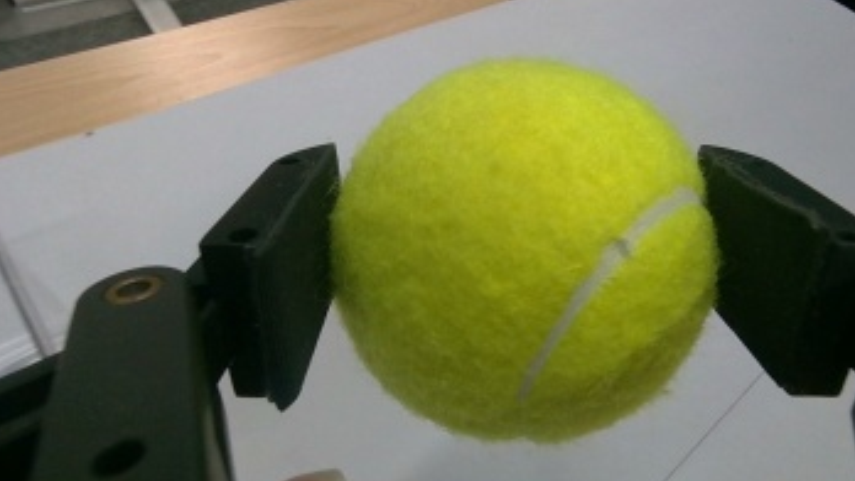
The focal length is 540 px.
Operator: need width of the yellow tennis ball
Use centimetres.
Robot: about 6.7 cm
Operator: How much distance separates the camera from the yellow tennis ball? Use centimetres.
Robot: about 7.8 cm
